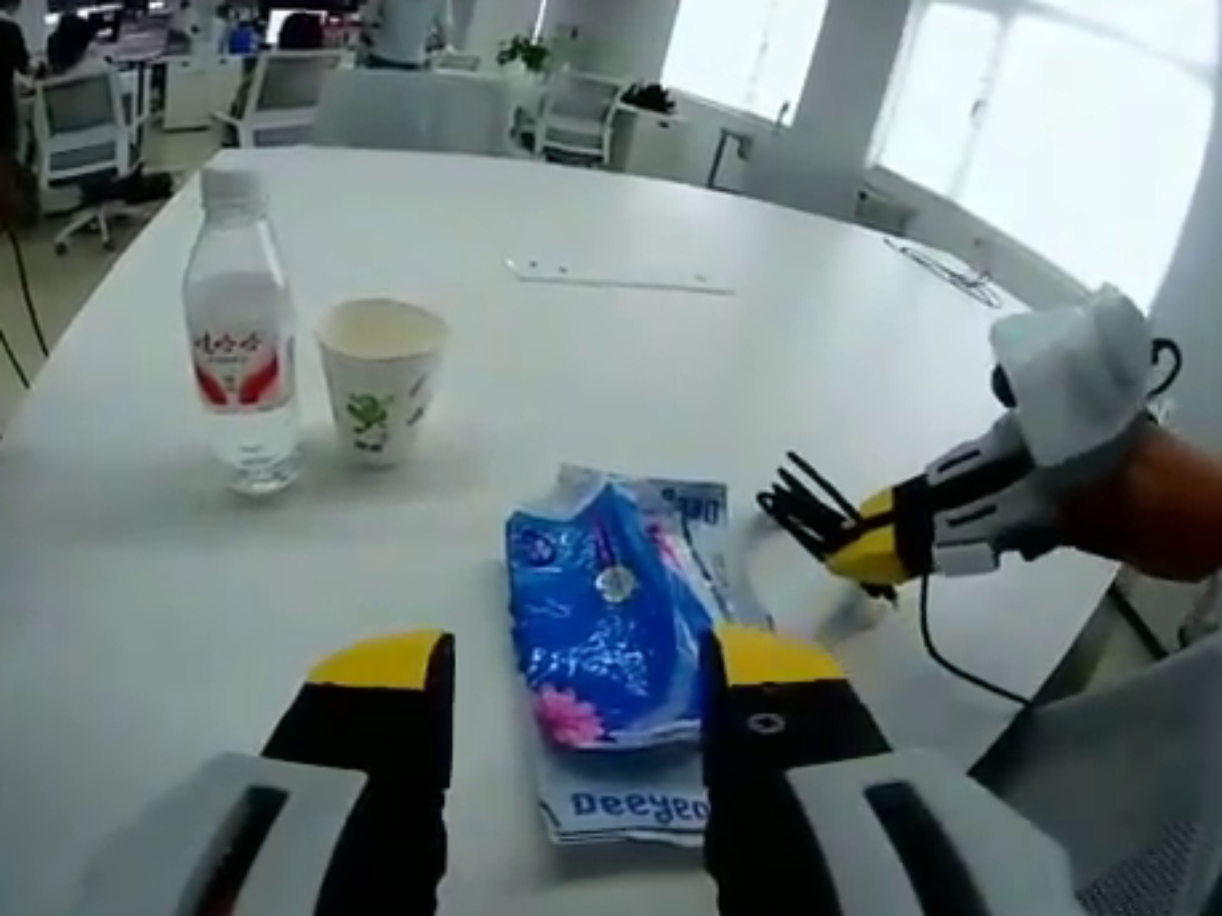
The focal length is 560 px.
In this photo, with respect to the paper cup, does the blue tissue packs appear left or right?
Right.
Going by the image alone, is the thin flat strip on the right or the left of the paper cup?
Right.
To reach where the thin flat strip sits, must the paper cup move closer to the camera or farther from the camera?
Farther.
